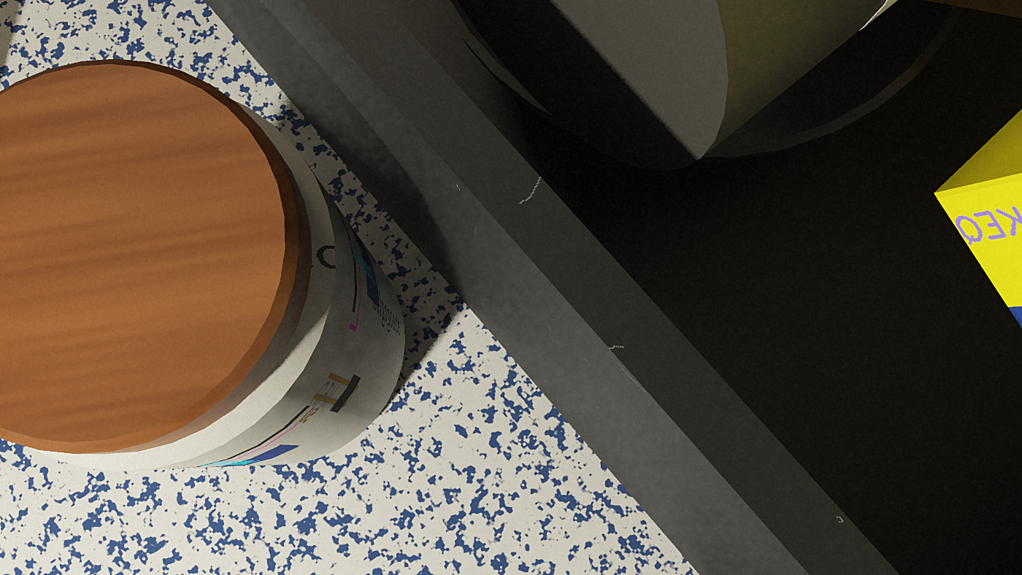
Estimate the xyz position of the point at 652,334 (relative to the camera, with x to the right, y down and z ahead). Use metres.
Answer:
(0.021, 0.007, 0.133)

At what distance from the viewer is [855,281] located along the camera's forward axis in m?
0.30

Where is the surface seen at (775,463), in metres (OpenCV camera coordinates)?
(0.038, 0.025, 0.129)

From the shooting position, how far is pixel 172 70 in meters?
0.17

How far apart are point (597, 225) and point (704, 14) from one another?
0.18m

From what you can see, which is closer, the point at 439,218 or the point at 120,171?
the point at 120,171

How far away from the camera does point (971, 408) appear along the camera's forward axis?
11.66 inches

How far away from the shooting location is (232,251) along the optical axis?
162 mm

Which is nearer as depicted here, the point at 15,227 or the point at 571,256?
the point at 571,256

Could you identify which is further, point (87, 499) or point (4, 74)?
point (4, 74)

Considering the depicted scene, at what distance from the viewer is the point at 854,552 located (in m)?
0.13

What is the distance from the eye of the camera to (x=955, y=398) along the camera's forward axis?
0.30m

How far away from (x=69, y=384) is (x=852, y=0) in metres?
0.14

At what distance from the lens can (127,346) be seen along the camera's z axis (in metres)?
0.16

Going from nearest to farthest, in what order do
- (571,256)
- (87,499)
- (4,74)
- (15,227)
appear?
(571,256) < (15,227) < (87,499) < (4,74)

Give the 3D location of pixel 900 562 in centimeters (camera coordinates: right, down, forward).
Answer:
(12.5, 8.8, 28.7)

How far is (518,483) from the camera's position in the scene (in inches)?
11.62

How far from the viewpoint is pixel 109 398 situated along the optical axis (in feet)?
0.52

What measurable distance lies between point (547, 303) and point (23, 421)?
93 millimetres

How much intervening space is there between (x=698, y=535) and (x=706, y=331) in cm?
10.2

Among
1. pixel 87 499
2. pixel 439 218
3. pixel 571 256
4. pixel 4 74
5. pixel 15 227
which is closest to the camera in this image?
pixel 571 256

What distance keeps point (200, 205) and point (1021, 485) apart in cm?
26.9

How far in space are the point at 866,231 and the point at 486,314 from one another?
0.14m
